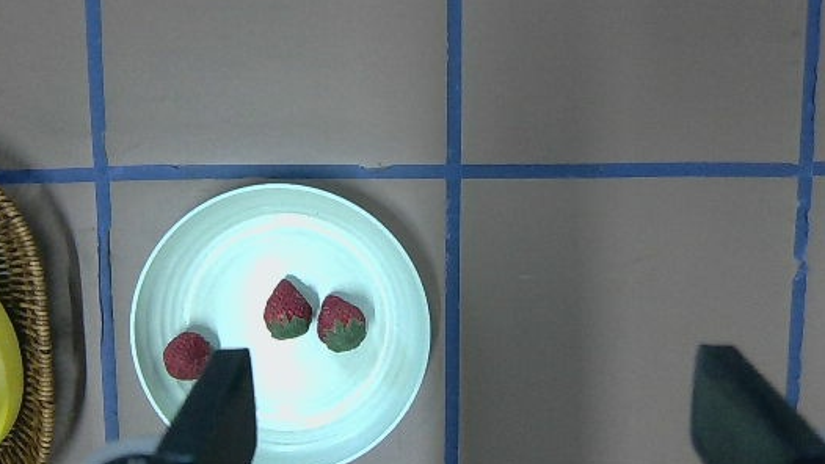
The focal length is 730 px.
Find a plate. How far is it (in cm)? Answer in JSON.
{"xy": [328, 406], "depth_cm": 51.1}
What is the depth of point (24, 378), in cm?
49.0
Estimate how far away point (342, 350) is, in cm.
48.6
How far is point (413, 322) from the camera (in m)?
0.497
